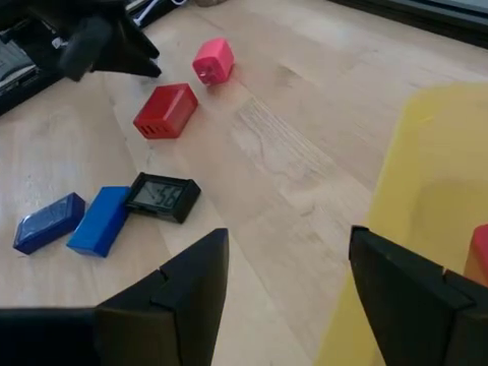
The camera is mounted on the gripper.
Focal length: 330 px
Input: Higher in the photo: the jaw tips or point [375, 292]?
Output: the jaw tips
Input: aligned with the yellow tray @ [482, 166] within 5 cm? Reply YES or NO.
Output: NO
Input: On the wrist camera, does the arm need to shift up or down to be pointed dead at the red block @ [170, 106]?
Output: up
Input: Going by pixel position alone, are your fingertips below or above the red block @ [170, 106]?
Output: below
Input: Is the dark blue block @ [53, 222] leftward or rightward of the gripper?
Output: left
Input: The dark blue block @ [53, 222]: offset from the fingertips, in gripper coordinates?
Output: 19.3 cm left / 7.8 cm down / 16.7 cm forward
